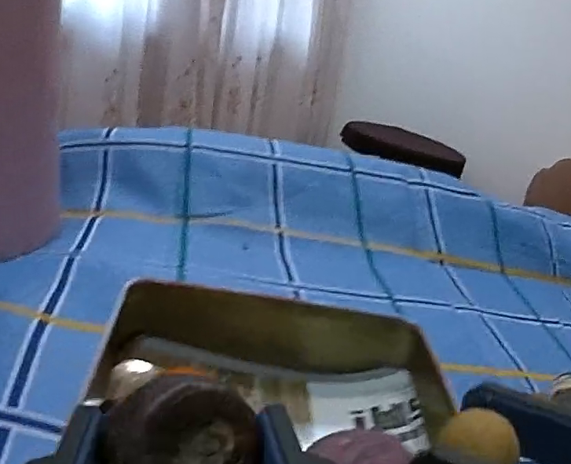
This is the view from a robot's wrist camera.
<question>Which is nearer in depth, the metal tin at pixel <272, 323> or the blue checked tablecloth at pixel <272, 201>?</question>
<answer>The metal tin.</answer>
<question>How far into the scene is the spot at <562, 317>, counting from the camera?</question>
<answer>39.6 cm.</answer>
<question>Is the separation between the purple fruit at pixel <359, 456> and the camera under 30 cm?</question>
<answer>Yes.</answer>
